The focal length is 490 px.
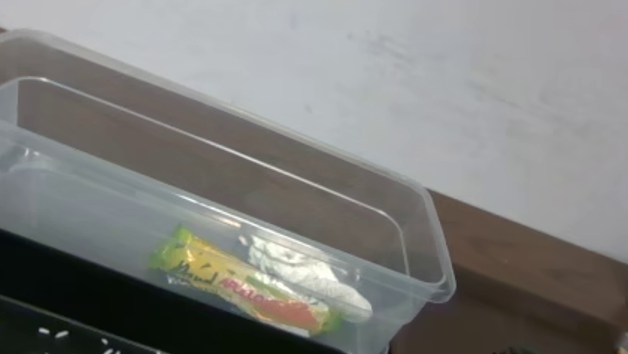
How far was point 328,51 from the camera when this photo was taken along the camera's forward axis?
566 mm

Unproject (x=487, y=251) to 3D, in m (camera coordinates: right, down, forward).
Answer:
(0.193, 0.085, 0.559)

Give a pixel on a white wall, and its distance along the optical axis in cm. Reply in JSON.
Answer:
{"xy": [388, 24], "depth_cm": 55.3}

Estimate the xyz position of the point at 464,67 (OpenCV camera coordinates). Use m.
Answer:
(0.170, -0.123, 0.574)

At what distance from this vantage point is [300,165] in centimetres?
36.7

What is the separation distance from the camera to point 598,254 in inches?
26.96

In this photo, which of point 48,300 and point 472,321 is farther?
point 472,321

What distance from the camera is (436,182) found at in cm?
64.1

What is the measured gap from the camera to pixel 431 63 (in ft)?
1.876

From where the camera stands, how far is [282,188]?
376mm

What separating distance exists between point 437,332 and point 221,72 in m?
0.374

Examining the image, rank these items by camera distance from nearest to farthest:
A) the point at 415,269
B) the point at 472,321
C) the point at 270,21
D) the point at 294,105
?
the point at 415,269 < the point at 472,321 < the point at 270,21 < the point at 294,105

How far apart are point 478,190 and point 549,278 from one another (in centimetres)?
13.9

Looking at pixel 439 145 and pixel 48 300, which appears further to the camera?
pixel 439 145

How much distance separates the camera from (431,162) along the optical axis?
62.8 centimetres

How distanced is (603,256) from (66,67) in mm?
692

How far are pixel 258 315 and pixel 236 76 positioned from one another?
0.368 metres

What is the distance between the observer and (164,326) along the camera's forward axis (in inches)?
10.42
